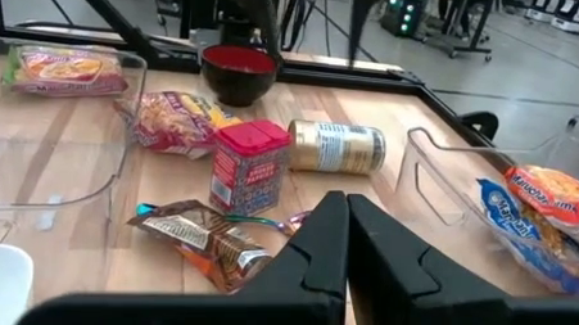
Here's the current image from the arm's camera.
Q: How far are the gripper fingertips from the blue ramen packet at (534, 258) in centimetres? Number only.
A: 33.8
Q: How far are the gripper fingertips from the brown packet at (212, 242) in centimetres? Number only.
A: 24.6
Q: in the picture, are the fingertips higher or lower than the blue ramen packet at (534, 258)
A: higher
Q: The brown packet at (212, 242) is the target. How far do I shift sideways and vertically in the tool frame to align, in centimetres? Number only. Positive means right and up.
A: -8.7, -13.7
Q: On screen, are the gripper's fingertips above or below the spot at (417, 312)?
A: above
